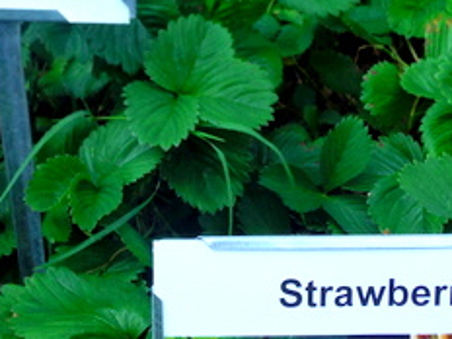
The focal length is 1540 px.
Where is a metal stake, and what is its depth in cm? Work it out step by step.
Position in the image: (16, 139)
Edge pixels: (2, 22), (32, 273)
Apparent span = sqrt((32 - 2)**2 + (273 - 22)**2) = 253 px
True span ~ 11.3 cm
Distance = focal length * true span / apparent span = 1540 * 11.3 / 253 = 68.8 cm
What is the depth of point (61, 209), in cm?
65.9
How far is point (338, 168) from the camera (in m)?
0.686
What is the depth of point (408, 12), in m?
0.777
